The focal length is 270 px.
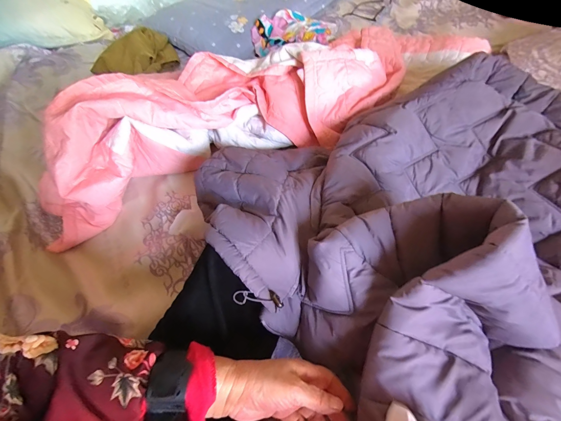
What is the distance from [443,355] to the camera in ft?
0.966

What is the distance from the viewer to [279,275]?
1.142 feet

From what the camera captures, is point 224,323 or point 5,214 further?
point 5,214

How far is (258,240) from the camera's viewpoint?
0.352 metres

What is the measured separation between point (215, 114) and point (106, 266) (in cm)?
35.9

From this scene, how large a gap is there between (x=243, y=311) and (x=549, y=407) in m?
0.338

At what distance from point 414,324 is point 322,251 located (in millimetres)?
122

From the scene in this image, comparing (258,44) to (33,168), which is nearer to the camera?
(33,168)

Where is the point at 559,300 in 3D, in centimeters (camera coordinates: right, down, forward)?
(38.6, 12.4, 38.0)

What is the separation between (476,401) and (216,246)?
315 mm

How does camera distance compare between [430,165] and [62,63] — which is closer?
[430,165]

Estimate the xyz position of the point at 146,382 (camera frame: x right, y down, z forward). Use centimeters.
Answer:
(-12.4, 15.8, 25.3)

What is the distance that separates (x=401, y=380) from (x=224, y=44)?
0.933 meters

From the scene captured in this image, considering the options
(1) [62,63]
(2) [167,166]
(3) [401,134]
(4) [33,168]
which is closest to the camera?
(3) [401,134]

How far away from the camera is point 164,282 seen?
0.507m

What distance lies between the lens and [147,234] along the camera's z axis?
549mm

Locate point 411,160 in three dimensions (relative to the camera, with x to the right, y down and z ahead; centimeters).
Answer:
(24.3, -9.2, 51.0)

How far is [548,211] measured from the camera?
444 millimetres

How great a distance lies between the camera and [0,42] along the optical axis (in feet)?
3.430

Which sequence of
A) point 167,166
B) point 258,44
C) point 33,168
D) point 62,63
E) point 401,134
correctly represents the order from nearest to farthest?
point 401,134 < point 167,166 < point 33,168 < point 258,44 < point 62,63

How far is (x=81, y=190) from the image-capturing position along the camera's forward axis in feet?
1.723

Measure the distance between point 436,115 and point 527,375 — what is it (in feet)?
1.372

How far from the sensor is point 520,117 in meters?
0.513
